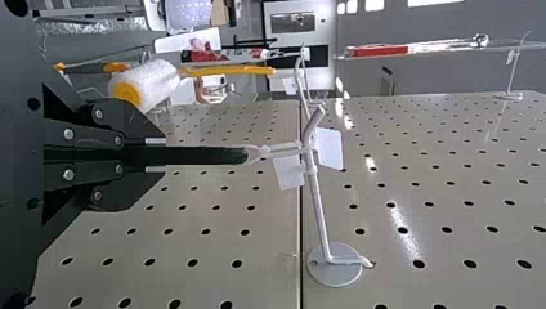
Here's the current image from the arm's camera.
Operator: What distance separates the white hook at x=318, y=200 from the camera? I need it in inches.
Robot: 5.8
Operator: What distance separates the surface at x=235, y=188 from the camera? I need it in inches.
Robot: 10.1
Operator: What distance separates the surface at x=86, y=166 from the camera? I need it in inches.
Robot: 4.2
